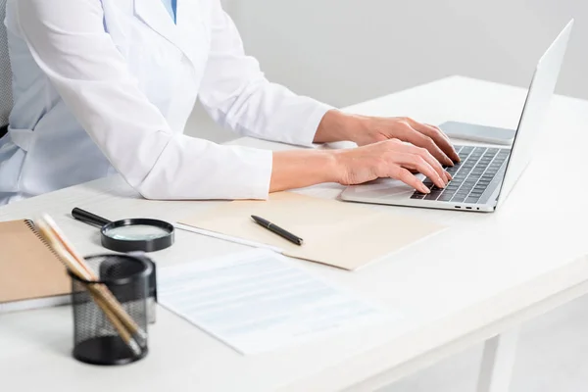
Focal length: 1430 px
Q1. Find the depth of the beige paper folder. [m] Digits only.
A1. 1.68

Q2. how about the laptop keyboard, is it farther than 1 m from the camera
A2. Yes.

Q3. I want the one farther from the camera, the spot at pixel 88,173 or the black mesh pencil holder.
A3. spot at pixel 88,173

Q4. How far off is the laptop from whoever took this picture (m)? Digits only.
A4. 1.95

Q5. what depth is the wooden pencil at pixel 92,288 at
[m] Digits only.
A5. 1.33

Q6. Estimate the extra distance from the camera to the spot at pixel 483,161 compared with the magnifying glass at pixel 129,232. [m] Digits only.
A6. 0.32

